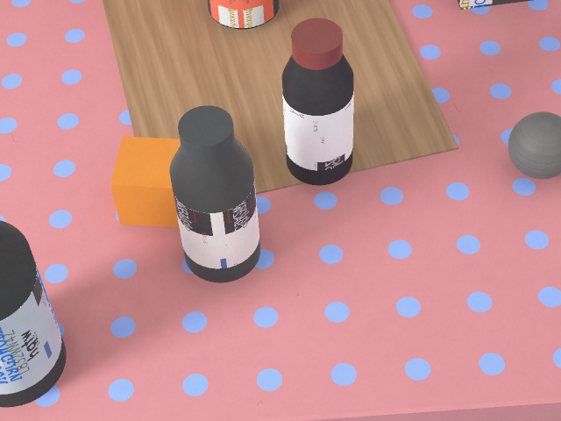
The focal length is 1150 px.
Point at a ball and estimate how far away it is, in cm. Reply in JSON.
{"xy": [536, 146], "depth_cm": 70.7}
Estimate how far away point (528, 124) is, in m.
0.714
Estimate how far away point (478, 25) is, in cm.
82.8
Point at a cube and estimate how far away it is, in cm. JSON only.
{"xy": [145, 181], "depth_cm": 69.6}
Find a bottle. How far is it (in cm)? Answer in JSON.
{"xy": [215, 196], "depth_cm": 63.4}
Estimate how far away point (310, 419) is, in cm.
64.1
